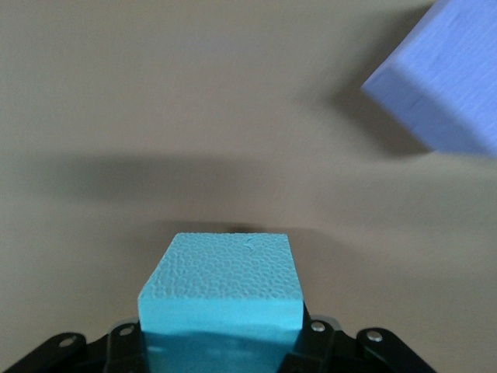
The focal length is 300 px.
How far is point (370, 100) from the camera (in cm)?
16.9
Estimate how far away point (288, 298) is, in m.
0.11
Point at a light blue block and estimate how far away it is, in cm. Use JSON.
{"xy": [221, 302], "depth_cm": 10.5}
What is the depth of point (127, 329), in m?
0.11
